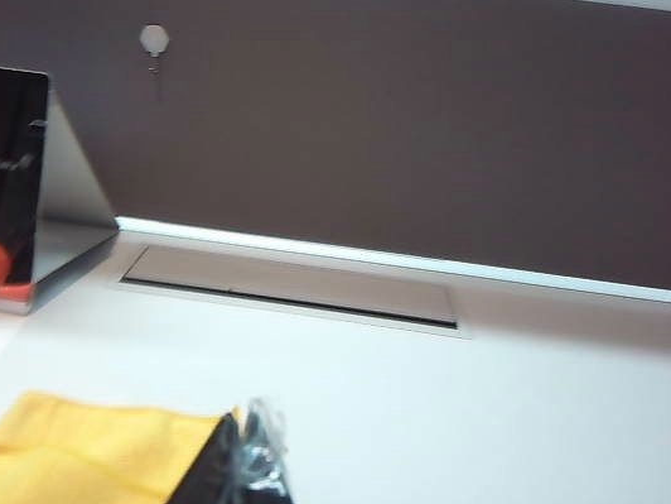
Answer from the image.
Is the yellow rag on the gripper's right or left side?
(1) right
(2) left
2
10 inches forward along the gripper axis — would that still leave it short of the yellow rag?
(1) Yes
(2) No
2
